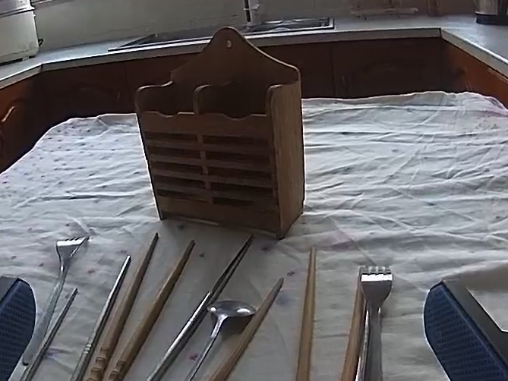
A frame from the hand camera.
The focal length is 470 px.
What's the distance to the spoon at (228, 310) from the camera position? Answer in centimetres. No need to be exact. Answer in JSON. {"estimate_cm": 33}
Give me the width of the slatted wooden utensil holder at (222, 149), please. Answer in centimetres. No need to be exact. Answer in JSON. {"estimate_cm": 16}
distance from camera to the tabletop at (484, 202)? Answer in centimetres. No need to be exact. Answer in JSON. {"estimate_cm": 42}
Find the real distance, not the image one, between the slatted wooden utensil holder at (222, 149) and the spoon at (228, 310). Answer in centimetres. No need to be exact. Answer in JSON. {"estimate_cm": 15}
